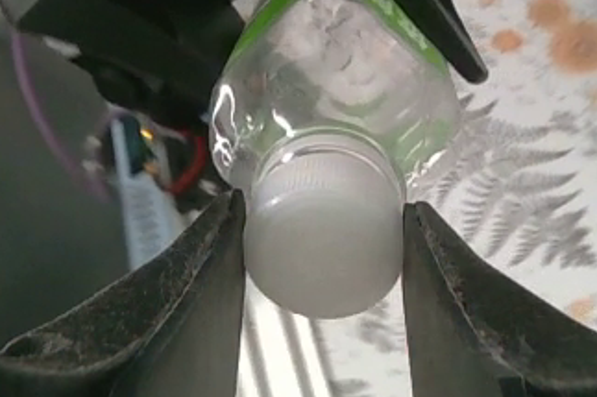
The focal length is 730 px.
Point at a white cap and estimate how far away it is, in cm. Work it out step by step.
Pixel: (324, 242)
Opposite edges: (323, 135), (323, 316)
Size in pixels = 316 − 135 = 181 px
Physical size ≈ 3.7 cm
Distance from the camera = focal length × physical size ÷ size in pixels = 730 × 3.7 ÷ 181 = 14.9 cm
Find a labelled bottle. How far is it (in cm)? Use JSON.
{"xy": [337, 111], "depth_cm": 17.7}
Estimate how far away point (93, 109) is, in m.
0.695
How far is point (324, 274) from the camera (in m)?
0.142
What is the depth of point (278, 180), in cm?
14.0
